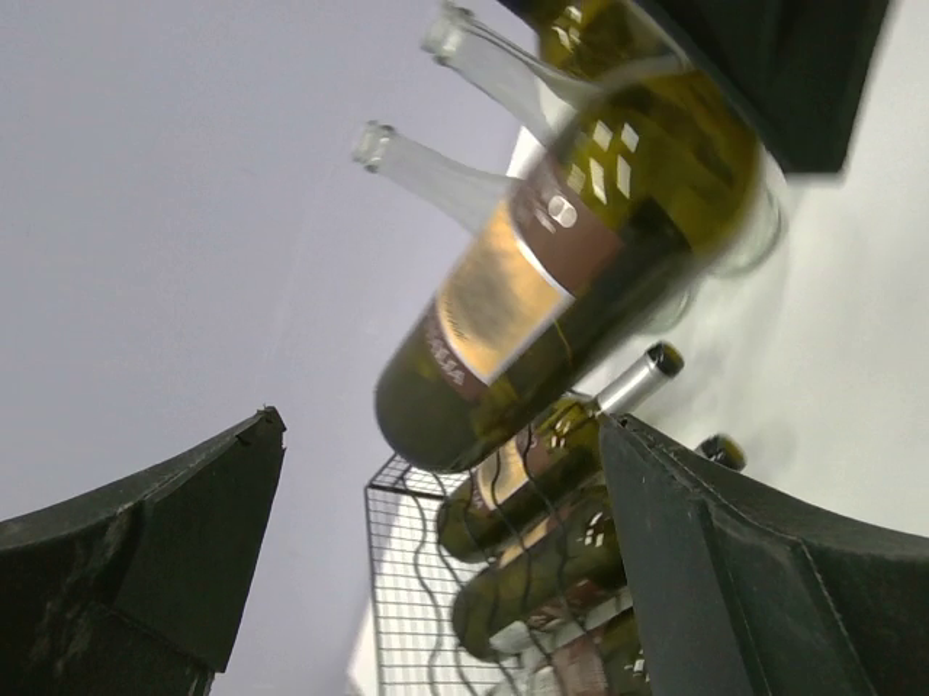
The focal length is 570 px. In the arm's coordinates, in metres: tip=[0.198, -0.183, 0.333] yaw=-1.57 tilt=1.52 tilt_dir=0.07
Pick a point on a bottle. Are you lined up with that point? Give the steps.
Bottle: pixel (556, 450)
Spot straight below the gripper: (918, 591)
Offset right in the picture ≈ -0.185 m
Offset up in the picture ≈ 0.133 m
Picture right, in the arm's axes = (cos(yaw), sin(yaw)) = (cos(-1.57), sin(-1.57)) = (0.001, -1.000)
Picture up, in the arm's axes = (-sin(yaw), cos(yaw)) = (1.000, 0.001)
Move = offset right · picture right + offset up · picture up = -0.185 · (0.001, -1.000) + 0.133 · (1.000, 0.001) = (0.133, 0.185) m
New position = tip + move = (0.198, -0.183) + (0.133, 0.185) = (0.331, 0.002) m
Distance to move = √(0.133² + 0.185²) = 0.228 m
Lined up (within 0.02 m)? 0.228 ≥ 0.02, so no
